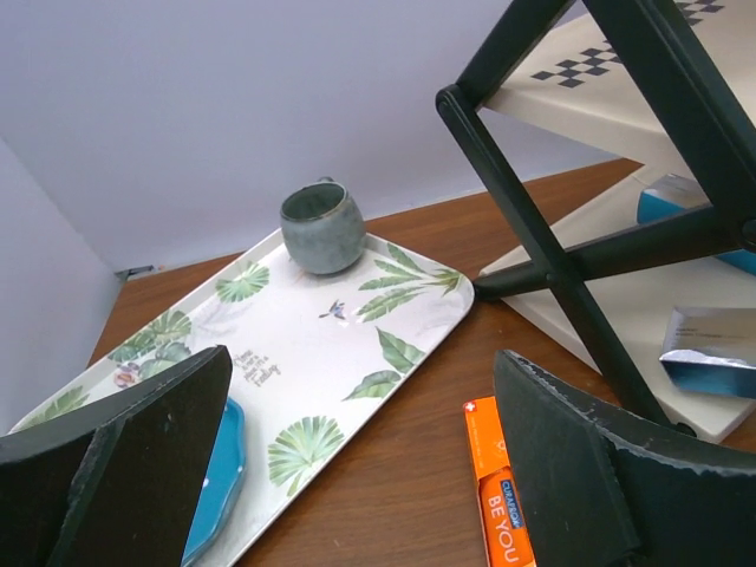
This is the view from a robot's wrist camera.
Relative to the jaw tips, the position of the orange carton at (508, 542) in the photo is lower.
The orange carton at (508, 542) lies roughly 0.22 metres from the fingertips.
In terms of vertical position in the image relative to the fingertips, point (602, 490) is further down.
